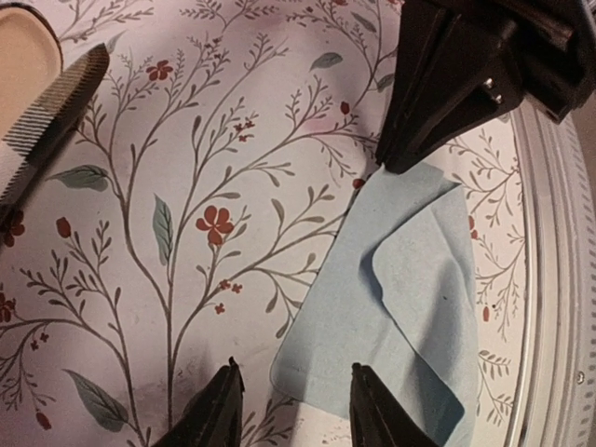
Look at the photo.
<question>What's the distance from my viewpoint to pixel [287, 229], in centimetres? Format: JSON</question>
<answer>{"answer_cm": 13.4}</answer>
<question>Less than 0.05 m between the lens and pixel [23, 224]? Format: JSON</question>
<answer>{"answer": false}</answer>
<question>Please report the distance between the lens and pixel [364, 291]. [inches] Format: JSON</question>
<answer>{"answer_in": 5.3}</answer>
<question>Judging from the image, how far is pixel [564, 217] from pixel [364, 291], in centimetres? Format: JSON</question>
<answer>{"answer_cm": 19.9}</answer>
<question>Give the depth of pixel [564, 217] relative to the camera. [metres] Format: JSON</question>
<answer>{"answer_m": 0.192}</answer>
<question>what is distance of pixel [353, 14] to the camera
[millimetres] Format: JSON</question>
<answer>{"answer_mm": 194}</answer>
